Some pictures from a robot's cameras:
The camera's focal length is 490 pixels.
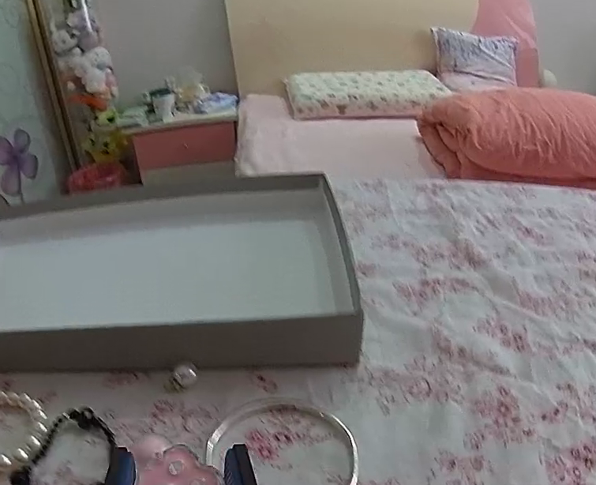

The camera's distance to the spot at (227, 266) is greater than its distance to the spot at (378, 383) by 0.10 m.
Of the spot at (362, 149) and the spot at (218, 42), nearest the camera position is the spot at (362, 149).
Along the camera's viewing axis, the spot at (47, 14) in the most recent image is 1.86 m out.
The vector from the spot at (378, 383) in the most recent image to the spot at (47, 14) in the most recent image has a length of 2.29 m.
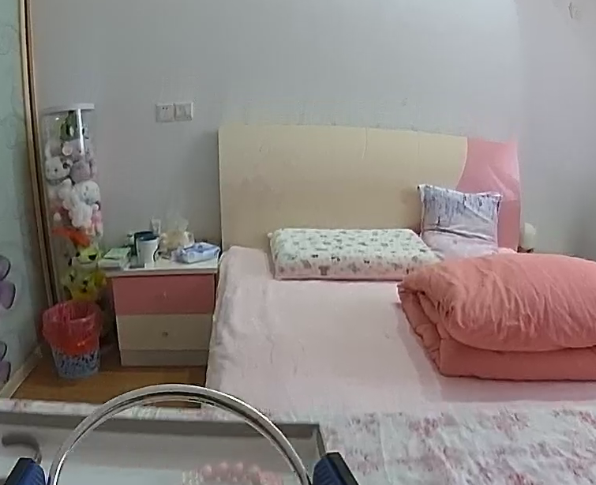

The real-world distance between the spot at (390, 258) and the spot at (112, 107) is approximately 1.42 m.
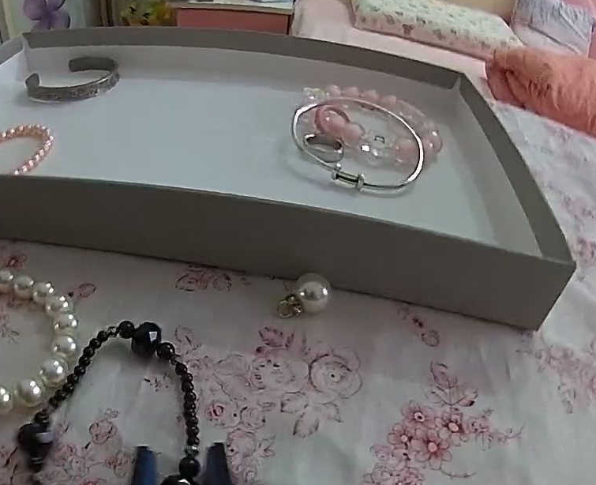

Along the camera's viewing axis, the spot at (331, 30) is 1.56 m out.
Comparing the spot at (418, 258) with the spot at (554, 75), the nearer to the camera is the spot at (418, 258).
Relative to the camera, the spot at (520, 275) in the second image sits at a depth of 1.24 m.
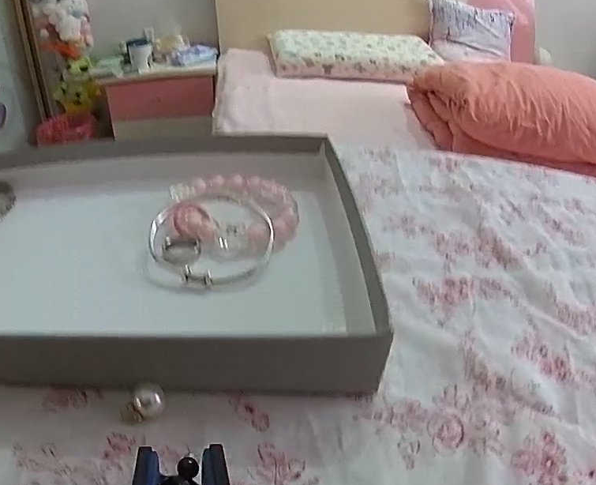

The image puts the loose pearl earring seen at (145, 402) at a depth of 0.18 m.
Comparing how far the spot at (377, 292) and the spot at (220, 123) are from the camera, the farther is the spot at (220, 123).
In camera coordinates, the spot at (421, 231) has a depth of 0.31 m.
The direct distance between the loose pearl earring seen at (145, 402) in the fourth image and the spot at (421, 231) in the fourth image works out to 0.21 m.
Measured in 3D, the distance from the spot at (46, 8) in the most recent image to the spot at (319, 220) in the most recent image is 2.00 m.
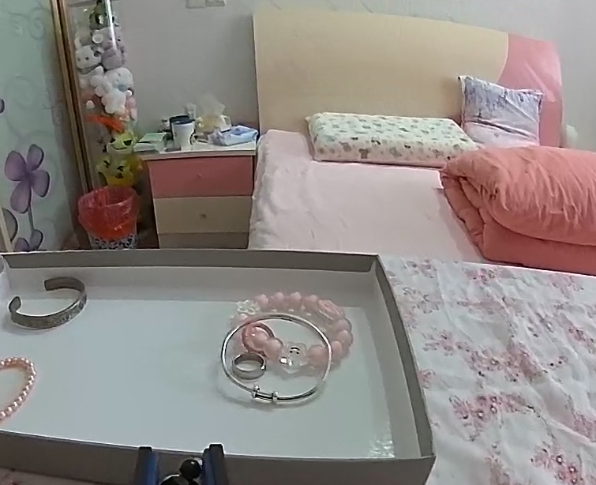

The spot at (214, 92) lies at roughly 2.19 m from the camera.
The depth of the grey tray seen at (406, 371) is 0.27 m.
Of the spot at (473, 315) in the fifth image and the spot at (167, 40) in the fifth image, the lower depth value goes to the spot at (473, 315) in the fifth image.
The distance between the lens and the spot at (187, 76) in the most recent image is 2.16 m.
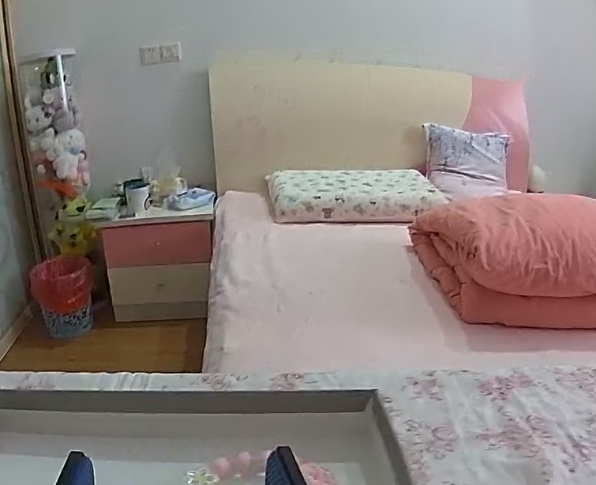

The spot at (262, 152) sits 2.08 m from the camera.
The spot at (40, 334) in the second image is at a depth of 2.06 m.
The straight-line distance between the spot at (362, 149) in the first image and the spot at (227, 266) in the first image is 1.24 m.
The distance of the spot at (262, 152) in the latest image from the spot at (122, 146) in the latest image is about 0.62 m.
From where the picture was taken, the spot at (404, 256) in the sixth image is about 1.46 m away.
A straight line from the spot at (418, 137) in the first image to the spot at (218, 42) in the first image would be 1.08 m long.
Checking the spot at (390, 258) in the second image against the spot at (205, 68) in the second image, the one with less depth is the spot at (390, 258) in the second image.
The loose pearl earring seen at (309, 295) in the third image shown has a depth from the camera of 0.16 m.
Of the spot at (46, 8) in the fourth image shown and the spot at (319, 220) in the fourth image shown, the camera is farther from the spot at (46, 8) in the fourth image shown.
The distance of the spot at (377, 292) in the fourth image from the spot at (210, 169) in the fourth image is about 0.18 m.
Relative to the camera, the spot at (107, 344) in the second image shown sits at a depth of 2.09 m.
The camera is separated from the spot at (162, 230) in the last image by 1.84 m.
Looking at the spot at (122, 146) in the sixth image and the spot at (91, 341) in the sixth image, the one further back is the spot at (122, 146) in the sixth image.
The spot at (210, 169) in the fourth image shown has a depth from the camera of 0.35 m.
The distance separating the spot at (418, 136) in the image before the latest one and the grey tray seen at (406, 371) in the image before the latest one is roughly 1.71 m.
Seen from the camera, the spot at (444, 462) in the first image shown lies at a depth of 0.20 m.
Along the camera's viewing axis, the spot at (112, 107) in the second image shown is 2.13 m out.
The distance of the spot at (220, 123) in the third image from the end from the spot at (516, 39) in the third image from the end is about 1.61 m.
